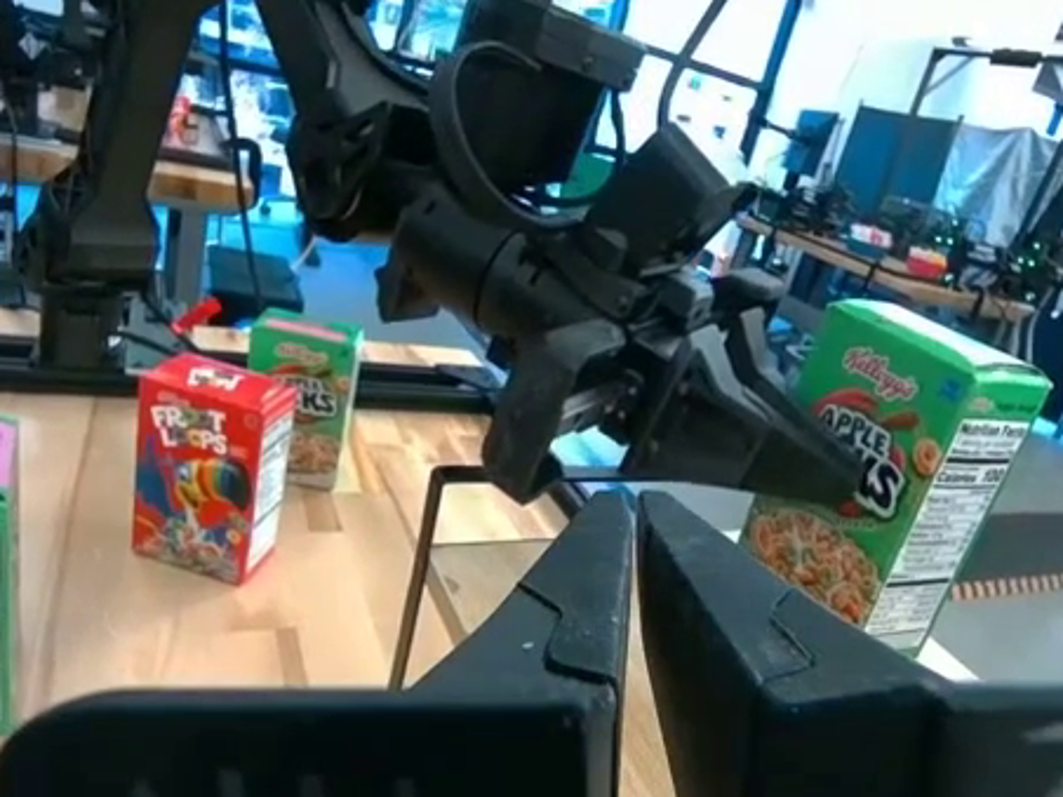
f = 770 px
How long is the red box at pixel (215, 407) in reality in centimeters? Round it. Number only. 13
